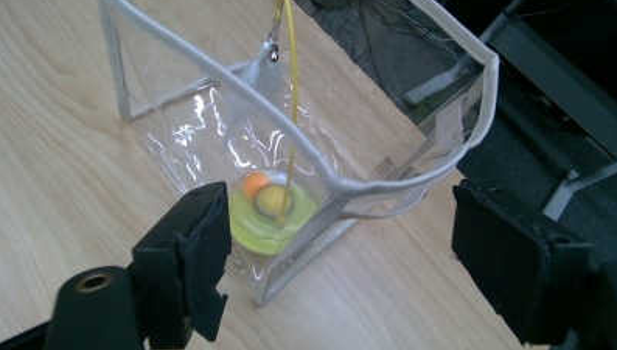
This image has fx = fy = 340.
Let me know the depth of the bag at (181, 108).
That's 0.388 m.

quick q: the yellow toy at (269, 217) under 0.15 m from the cam?
no

Find the depth of the spot at pixel (513, 182).
Looks like 1.479 m.

What's the distance to the spot at pixel (258, 336) from the camera position?
Close to 0.305 m.

Which one's further back, the spot at pixel (608, 50) or the spot at pixel (212, 83)?
The spot at pixel (608, 50).

distance from the spot at pixel (513, 182) to the yellow toy at (269, 217)?
The distance is about 1.474 m.

I'd like the distance from the camera to the spot at pixel (555, 125).
It's roughly 1.776 m from the lens.

what depth is the spot at pixel (366, 157) at
It's 0.438 m away.

